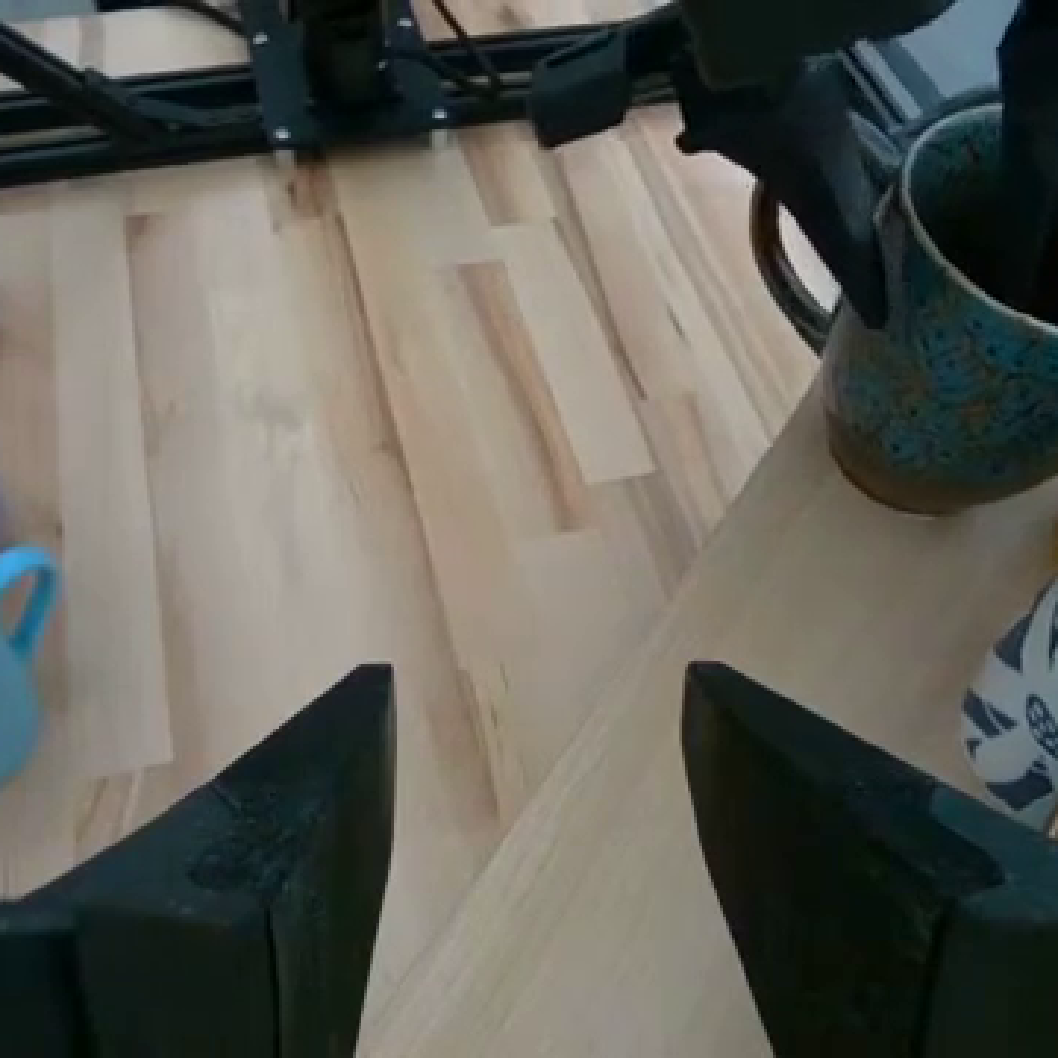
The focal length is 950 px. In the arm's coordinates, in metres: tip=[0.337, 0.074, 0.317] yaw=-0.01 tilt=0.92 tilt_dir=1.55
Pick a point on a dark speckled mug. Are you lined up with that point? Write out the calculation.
Dark speckled mug: at (985, 392)
Where the gripper would land, going straight down: (488, 949)
Error right in the picture ≈ 0.144 m
Error up in the picture ≈ 0.137 m
Picture right, in the arm's axes = (cos(yaw), sin(yaw)) = (cos(-0.01), sin(-0.01)) = (1.000, -0.010)
Picture up, in the arm's axes = (-sin(yaw), cos(yaw)) = (0.010, 1.000)
Move = error right × picture right + error up × picture up = 0.144 × (1.000, -0.010) + 0.137 × (0.010, 1.000) = (0.145, 0.136) m
Goal = tip + move = (0.337, 0.074) + (0.145, 0.136) = (0.482, 0.210) m
Distance to move = √(0.145² + 0.136²) = 0.199 m
Lined up (within 0.02 m)? 0.199 ≥ 0.02, so no
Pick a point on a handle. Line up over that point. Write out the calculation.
Handle: at (27, 559)
Where the gripper would land, going straight down: (488, 949)
Error right in the picture ≈ -0.188 m
Error up in the picture ≈ 0.159 m
Picture right, in the arm's axes = (cos(yaw), sin(yaw)) = (cos(-0.01), sin(-0.01)) = (1.000, -0.010)
Picture up, in the arm's axes = (-sin(yaw), cos(yaw)) = (0.010, 1.000)
Move = error right × picture right + error up × picture up = -0.188 × (1.000, -0.010) + 0.159 × (0.010, 1.000) = (-0.186, 0.161) m
Goal = tip + move = (0.337, 0.074) + (-0.186, 0.161) = (0.151, 0.235) m
Distance to move = √((-0.186)² + 0.161²) = 0.246 m
Already lined up (within 0.02 m)? 0.246 ≥ 0.02, so no
